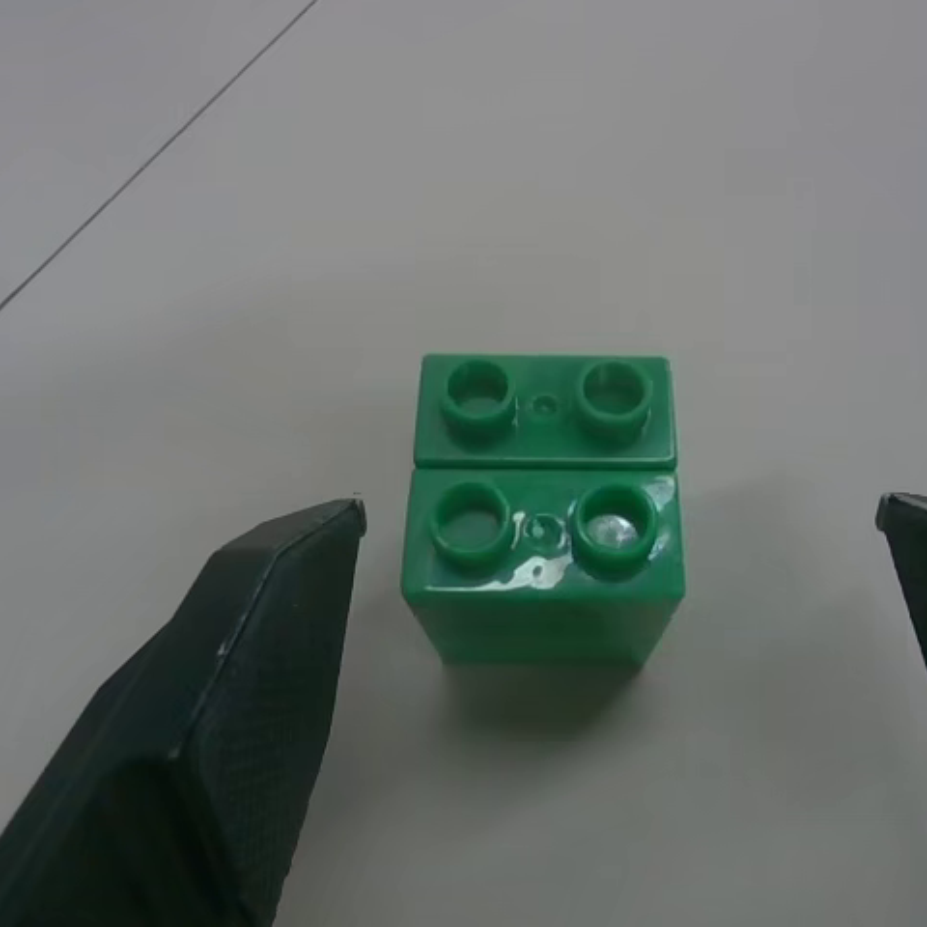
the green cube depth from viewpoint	9.5 centimeters
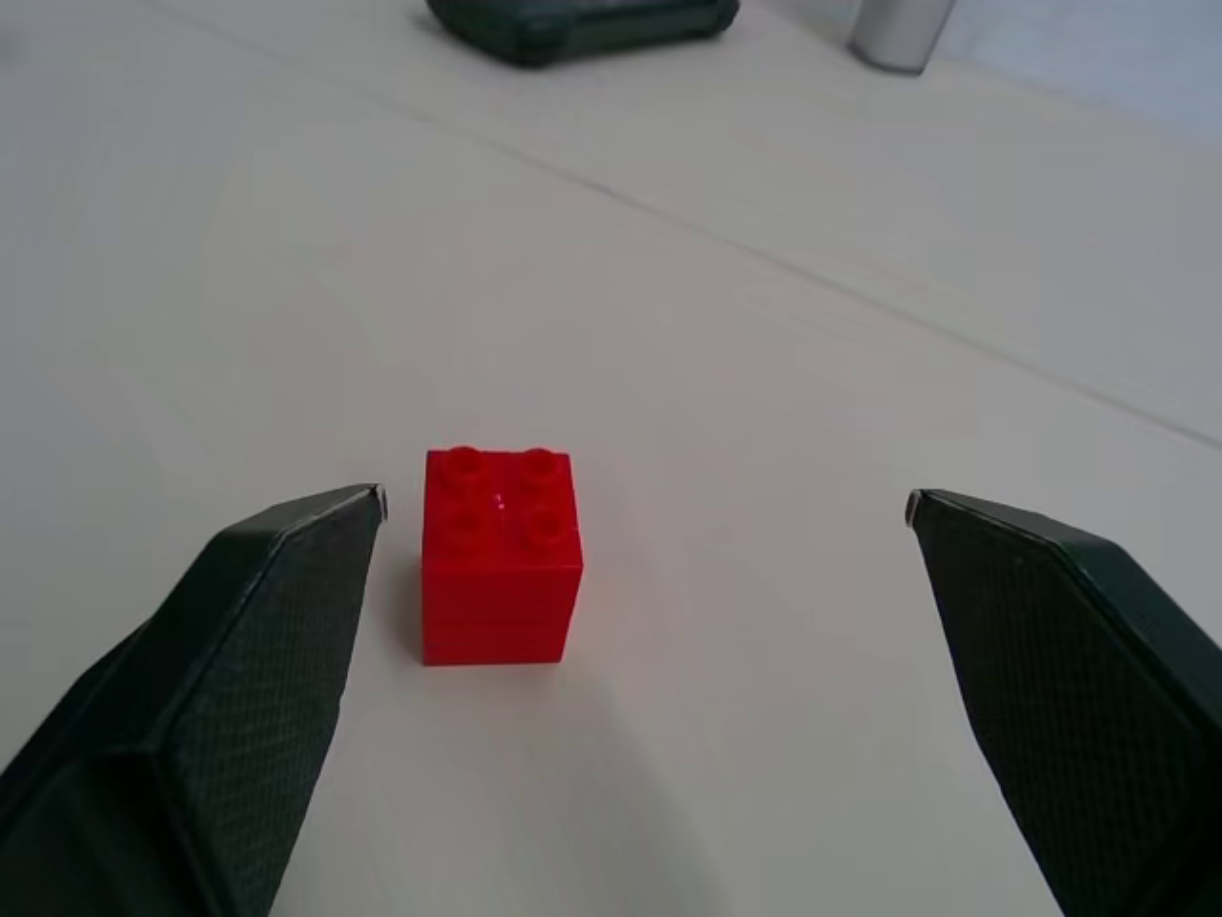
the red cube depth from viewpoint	14.1 centimeters
